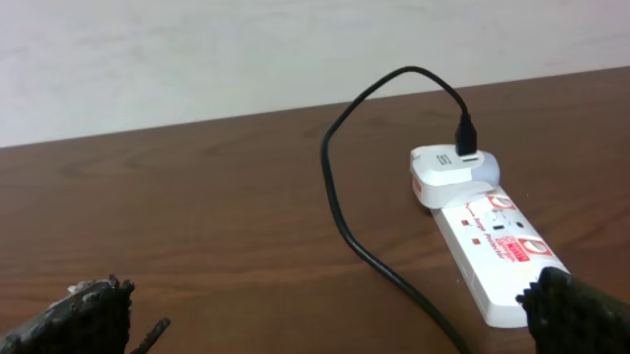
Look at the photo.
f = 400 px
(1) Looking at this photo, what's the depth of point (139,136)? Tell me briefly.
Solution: The z-distance from the camera to point (139,136) is 24.0 inches.
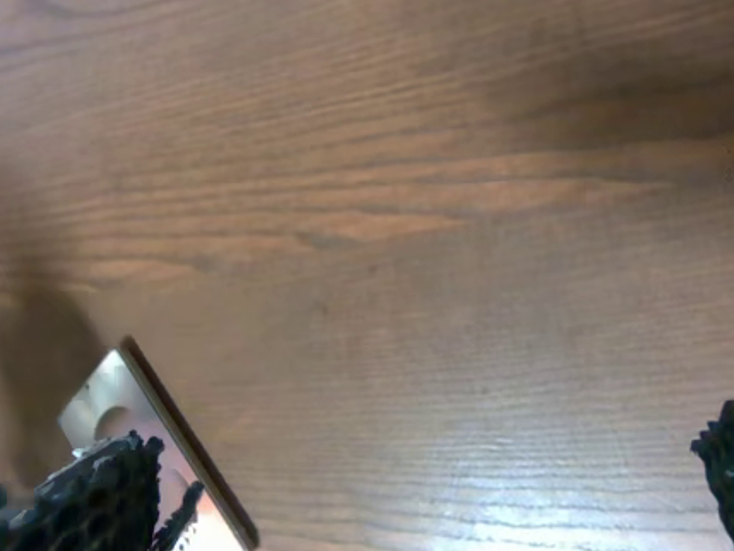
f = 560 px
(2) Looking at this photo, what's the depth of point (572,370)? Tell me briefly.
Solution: The z-distance from the camera to point (572,370) is 10.6 inches.
